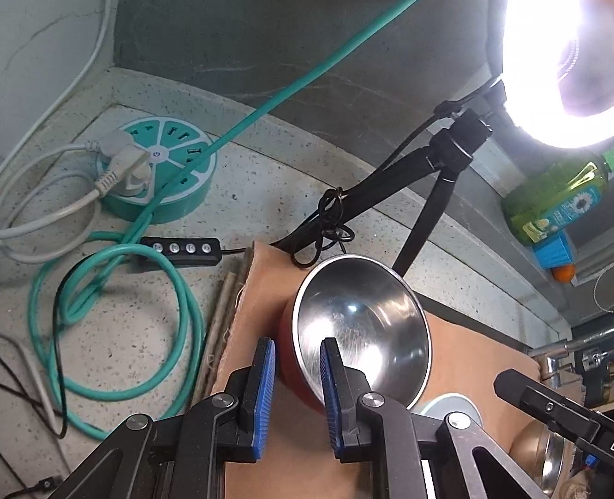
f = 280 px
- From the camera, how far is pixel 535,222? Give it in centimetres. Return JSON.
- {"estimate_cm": 34.2}
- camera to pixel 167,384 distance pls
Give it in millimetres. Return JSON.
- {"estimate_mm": 172}
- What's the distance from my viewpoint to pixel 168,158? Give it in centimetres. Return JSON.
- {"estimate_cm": 22.6}
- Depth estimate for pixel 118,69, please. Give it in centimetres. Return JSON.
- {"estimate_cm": 22.8}
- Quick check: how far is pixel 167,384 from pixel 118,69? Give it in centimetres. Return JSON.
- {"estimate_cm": 34.0}
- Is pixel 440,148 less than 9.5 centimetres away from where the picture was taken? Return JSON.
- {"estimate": false}
